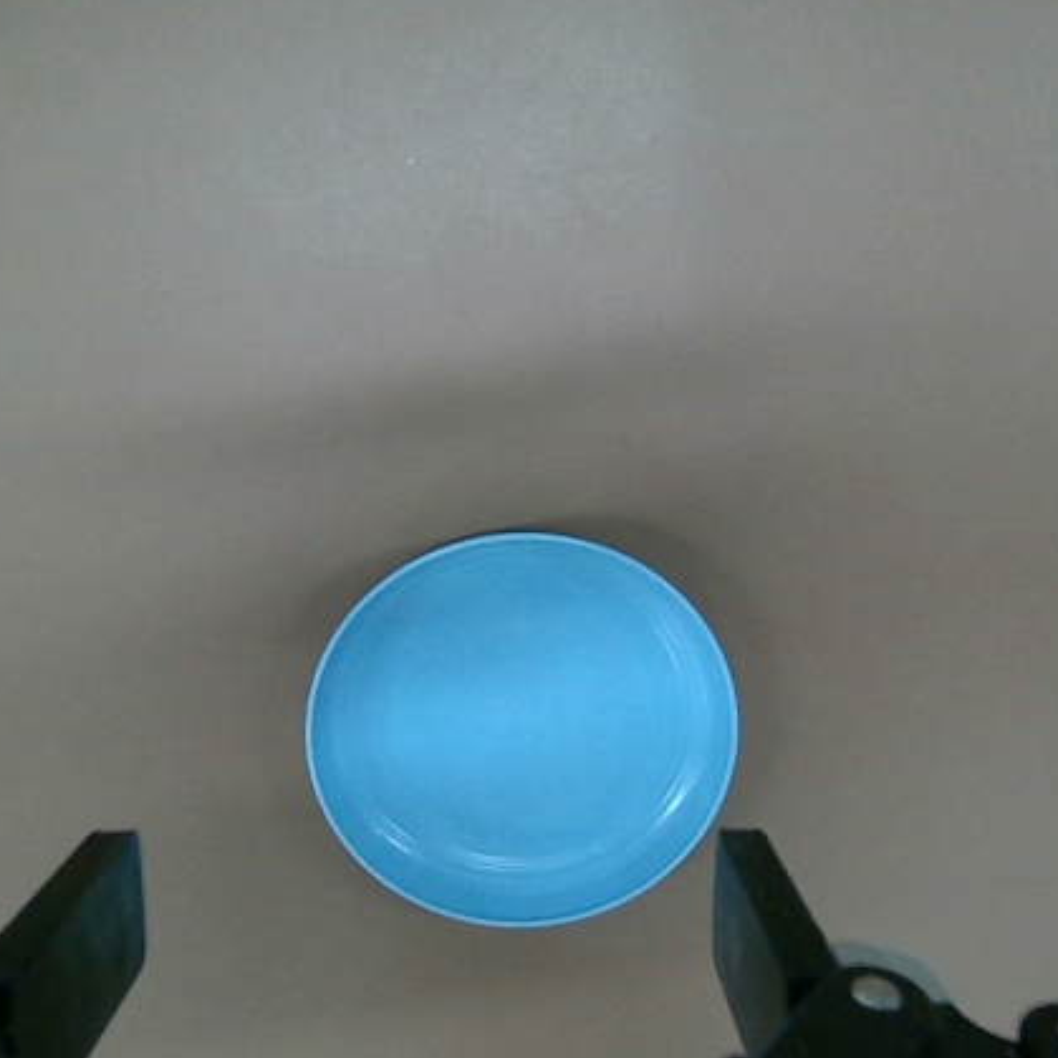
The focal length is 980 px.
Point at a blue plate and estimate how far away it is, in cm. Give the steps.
Pixel: (521, 723)
Opposite edges: (306, 729), (736, 729)
Apparent size = 736 − 306 = 430 px
Real size ≈ 19.9 cm
Depth = focal length × real size / apparent size = 980 × 19.9 / 430 = 45.4 cm
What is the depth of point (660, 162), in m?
0.42
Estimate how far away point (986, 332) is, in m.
0.44
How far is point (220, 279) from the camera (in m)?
0.43
